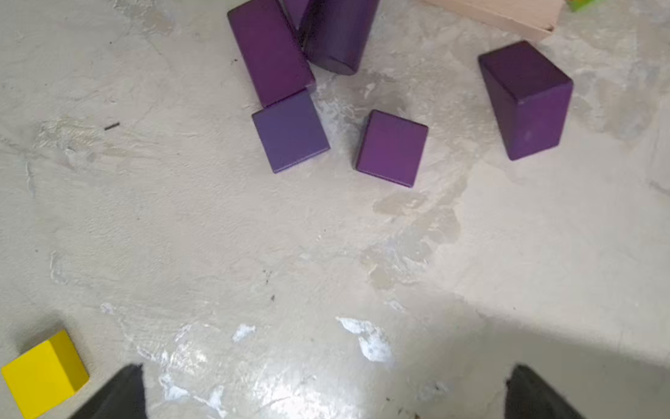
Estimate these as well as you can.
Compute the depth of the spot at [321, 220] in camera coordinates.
About 228mm

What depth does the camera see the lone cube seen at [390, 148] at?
About 196mm

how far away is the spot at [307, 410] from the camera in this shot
About 239mm

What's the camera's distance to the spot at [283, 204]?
About 227mm

